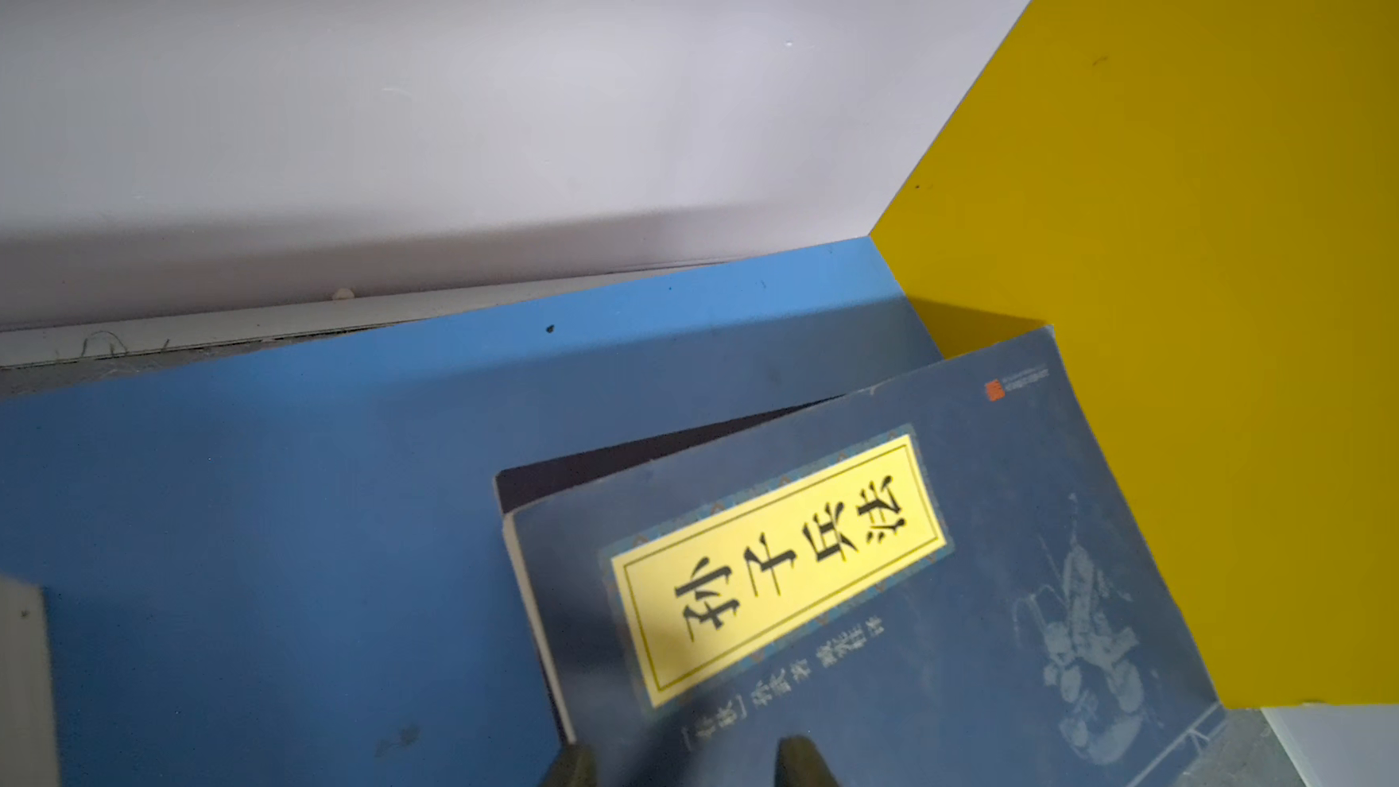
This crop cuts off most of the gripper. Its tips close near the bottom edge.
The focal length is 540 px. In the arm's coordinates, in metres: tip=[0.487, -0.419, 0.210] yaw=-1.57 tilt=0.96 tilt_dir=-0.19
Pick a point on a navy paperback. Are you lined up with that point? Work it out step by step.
Navy paperback: pixel (935, 661)
Spot straight below the gripper: (656, 778)
Error right in the picture ~ 0.073 m
Error up in the picture ~ 0.023 m
Picture right, in the arm's axes = (cos(yaw), sin(yaw)) = (cos(-1.57), sin(-1.57)) = (0.001, -1.000)
Picture up, in the arm's axes = (-sin(yaw), cos(yaw)) = (1.000, 0.001)
Move = error right * picture right + error up * picture up = 0.073 * (0.001, -1.000) + 0.023 * (1.000, 0.001) = (0.023, -0.073) m
Target = tip + move = (0.487, -0.419) + (0.023, -0.073) = (0.510, -0.492) m
Distance to move = sqrt(0.023**2 + (-0.073)**2) = 0.077 m
Lined up (within 0.02 m)? 0.077 >= 0.02, so no
